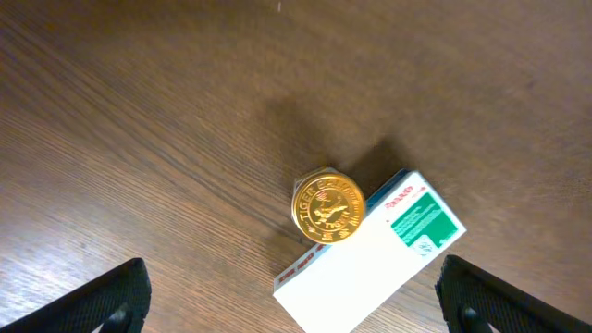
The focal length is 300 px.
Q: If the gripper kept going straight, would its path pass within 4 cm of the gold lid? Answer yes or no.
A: Yes
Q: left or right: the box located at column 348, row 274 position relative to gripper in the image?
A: right
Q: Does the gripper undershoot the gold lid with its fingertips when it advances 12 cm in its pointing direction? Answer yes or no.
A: No
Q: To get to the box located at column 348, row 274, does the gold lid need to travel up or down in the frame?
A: down
